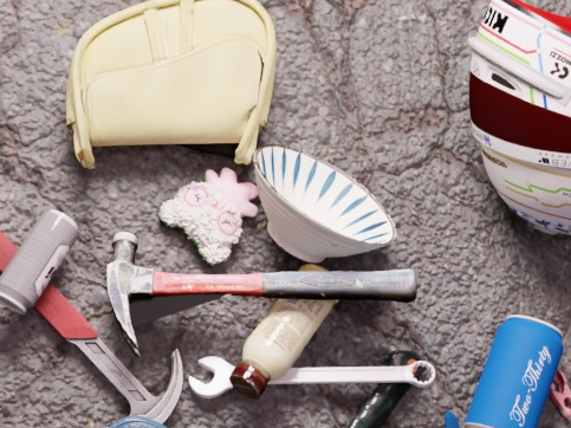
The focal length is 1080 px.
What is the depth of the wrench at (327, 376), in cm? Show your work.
Opposite edges: (187, 377), (436, 376)
Actual span parallel to the image plane ≈ 27.4 cm
Span in pixels = √((436 − 187)² + (377 − 376)²) = 249 px
Distance from the camera = focal length × actual span / span in pixels = 1080 × 27.4 / 249 = 118.8 cm
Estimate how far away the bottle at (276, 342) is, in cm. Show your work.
Opposite edges: (314, 299), (246, 396)
Actual span parallel to the image plane ≈ 12.8 cm
Span in pixels = √((314 − 246)² + (396 − 299)²) = 118 px
Distance from the camera = focal length × actual span / span in pixels = 1080 × 12.8 / 118 = 117.2 cm
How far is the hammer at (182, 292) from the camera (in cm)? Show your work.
Opposite edges: (111, 261), (413, 300)
Actual span parallel to the image plane ≈ 32.1 cm
Span in pixels = √((413 − 111)² + (300 − 261)²) = 305 px
Distance from the camera = focal length × actual span / span in pixels = 1080 × 32.1 / 305 = 113.7 cm
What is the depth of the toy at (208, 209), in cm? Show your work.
Opposite edges: (254, 185), (197, 249)
Actual span parallel to the image plane ≈ 9.5 cm
Span in pixels = √((254 − 197)² + (249 − 185)²) = 86 px
Distance from the camera = focal length × actual span / span in pixels = 1080 × 9.5 / 86 = 119.3 cm
